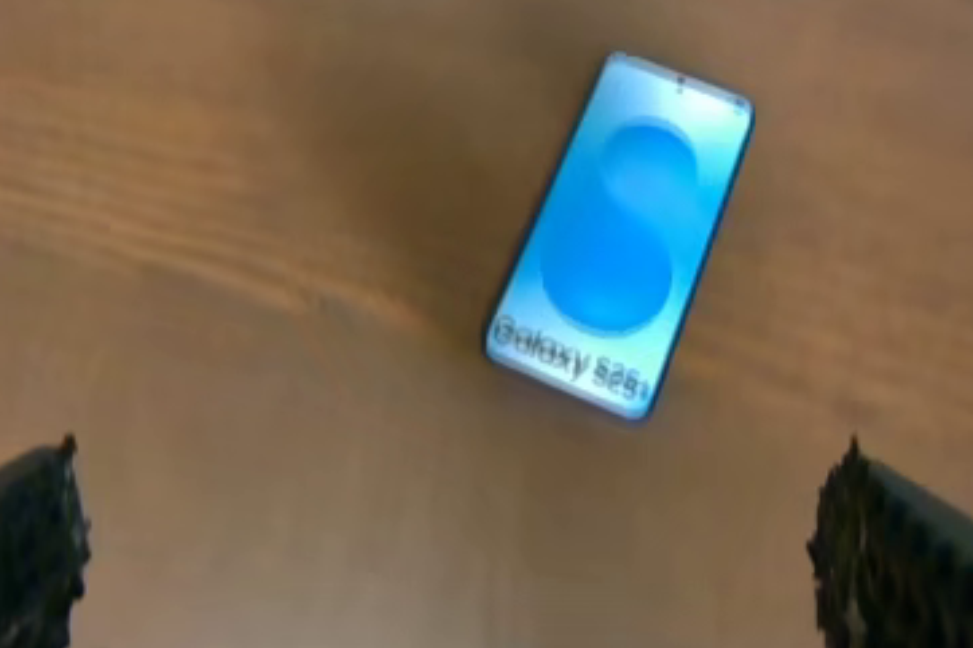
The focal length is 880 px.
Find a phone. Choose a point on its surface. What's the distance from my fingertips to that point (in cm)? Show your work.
Where the fingertips would meet: pixel (452, 506), depth ≈ 9.5 cm
Phone: pixel (589, 318), depth ≈ 36.6 cm
Forward = object depth − fingertip depth = 36.6 − 9.5 = 27.1 cm
Right of the fingertips ≈ 5.5 cm
Down from the fingertips ≈ 1.7 cm
Straight-line distance = √(forward² + right² + down²) = √(27.1² + 5.5² + 1.7²) = 27.7 cm
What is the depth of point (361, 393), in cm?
36.1
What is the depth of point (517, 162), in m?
0.399
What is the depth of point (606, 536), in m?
0.342
